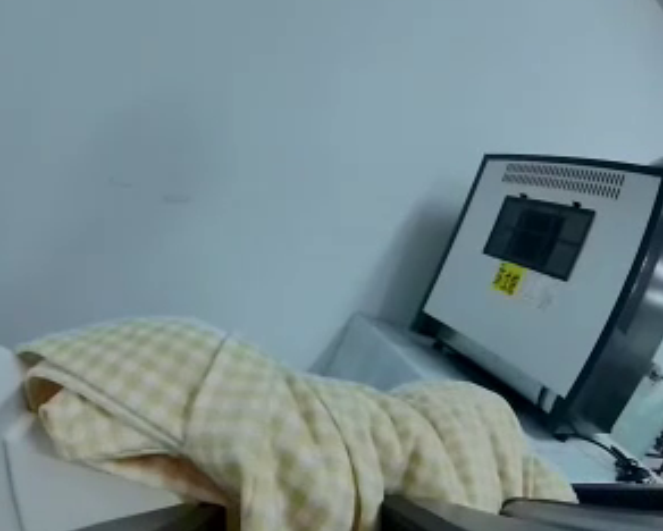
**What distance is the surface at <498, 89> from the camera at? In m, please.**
approx. 0.902 m

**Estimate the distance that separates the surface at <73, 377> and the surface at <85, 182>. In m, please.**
approx. 0.790 m

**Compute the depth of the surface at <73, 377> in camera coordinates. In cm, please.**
approx. 8.7 cm

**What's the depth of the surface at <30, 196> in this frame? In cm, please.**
approx. 63.7 cm

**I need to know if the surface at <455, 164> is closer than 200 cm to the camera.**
yep

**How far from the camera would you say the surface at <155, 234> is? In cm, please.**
approx. 73.9 cm

